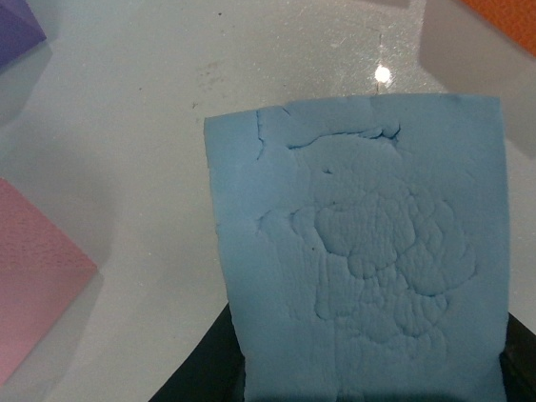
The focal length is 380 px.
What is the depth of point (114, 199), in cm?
16.5
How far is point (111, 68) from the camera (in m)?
0.179
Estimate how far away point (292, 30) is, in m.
0.173
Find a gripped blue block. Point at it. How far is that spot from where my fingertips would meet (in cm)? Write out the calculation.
Where the fingertips would meet: at (335, 263), depth: about 10.0 cm
Gripped blue block: at (360, 207), depth: about 6.9 cm
Ahead = object depth - fingertip depth = 6.9 - 10.0 = -3.1 cm
Right of the fingertips: about 0.2 cm
Down from the fingertips: about -1.7 cm
Total distance = sqrt(ahead^2 + right^2 + down^2) = sqrt((-3.1)^2 + 0.2^2 + (-1.7)^2) = 3.5 cm
